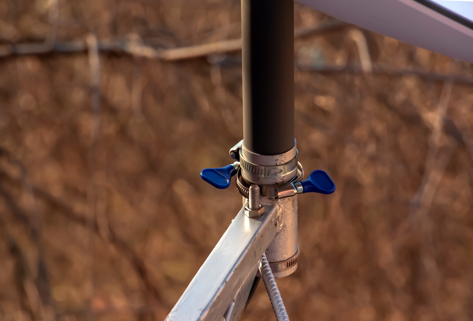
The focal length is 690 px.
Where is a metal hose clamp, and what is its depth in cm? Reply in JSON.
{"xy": [264, 188], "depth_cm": 57.1}
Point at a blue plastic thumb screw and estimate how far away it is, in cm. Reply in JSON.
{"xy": [218, 176], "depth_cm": 56.8}
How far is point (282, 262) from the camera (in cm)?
60.1
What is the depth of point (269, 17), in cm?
50.3
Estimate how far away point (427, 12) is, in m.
0.46
